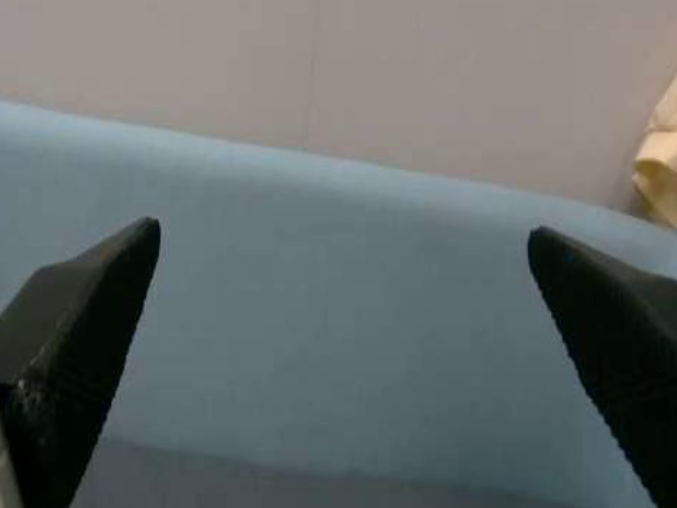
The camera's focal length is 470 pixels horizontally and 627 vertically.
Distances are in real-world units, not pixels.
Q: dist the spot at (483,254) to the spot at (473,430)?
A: ~124 millimetres
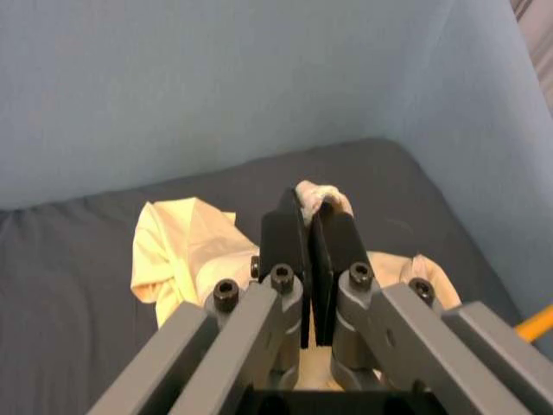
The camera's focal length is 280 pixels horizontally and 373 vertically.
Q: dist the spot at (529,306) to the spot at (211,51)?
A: ~708 millimetres
